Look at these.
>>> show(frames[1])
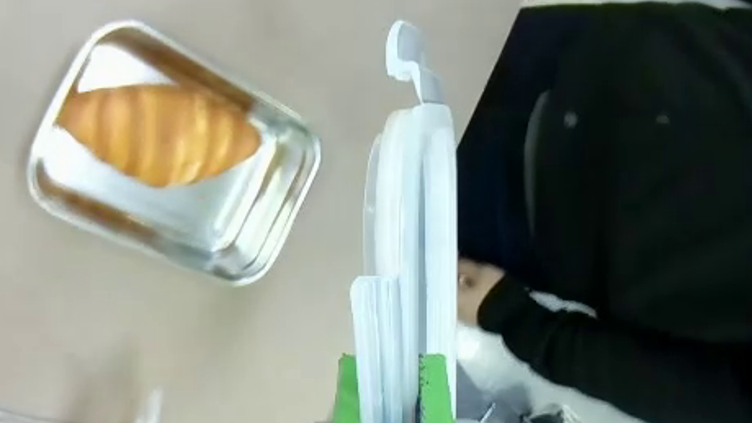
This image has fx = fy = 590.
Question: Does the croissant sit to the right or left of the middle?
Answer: left

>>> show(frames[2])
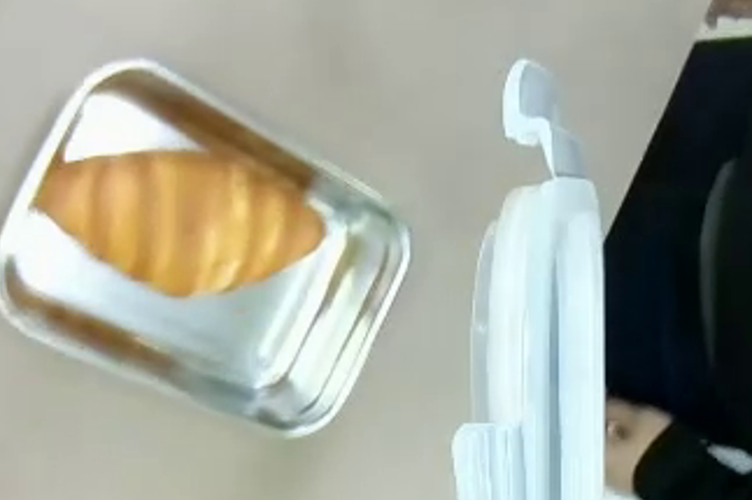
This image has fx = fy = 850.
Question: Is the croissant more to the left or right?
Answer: left

